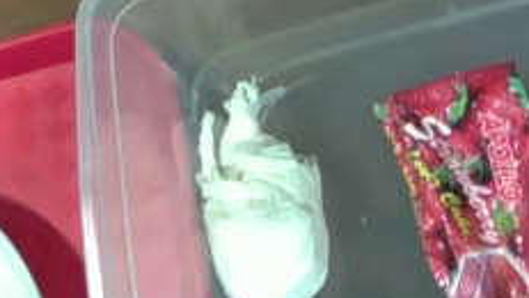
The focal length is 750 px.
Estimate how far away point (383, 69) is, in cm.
31.2
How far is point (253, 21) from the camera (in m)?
0.294
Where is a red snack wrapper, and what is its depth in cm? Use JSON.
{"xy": [456, 122], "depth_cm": 28.2}
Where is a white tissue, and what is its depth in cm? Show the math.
Pixel: (257, 179)
Edges: (205, 213), (318, 194)
Apparent size = sqrt((318 - 205)^2 + (213 - 194)^2) = 115 px
Real size ≈ 4.3 cm
Depth = focal length * real size / apparent size = 750 * 4.3 / 115 = 28.0 cm
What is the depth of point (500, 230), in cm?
26.4
